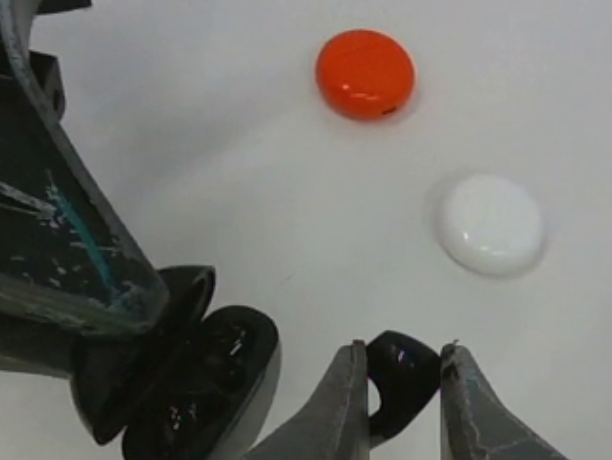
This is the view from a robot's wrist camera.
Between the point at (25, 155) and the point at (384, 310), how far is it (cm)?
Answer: Straight line: 17.7 centimetres.
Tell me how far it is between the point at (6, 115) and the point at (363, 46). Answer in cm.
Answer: It's about 21.9 centimetres.
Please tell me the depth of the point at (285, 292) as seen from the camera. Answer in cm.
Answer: 32.0 centimetres, roughly.
